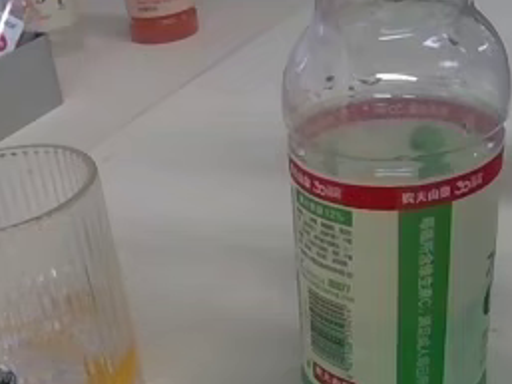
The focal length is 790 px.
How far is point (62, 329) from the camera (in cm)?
25.9
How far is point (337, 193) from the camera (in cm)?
21.7
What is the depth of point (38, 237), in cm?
23.9
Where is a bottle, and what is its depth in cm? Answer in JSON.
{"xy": [399, 82], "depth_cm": 20.0}
